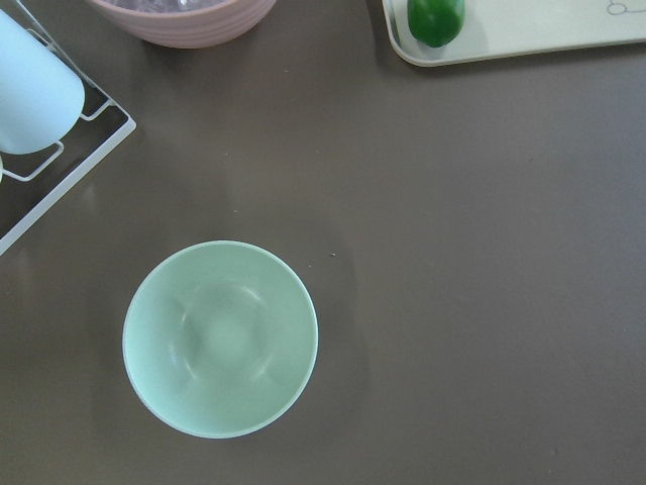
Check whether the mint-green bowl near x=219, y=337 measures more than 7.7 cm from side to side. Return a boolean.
true
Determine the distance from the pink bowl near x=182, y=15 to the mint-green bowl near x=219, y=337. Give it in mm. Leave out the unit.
242
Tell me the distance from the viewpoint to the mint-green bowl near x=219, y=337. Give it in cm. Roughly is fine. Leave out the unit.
38
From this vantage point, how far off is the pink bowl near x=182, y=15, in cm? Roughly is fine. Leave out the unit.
33
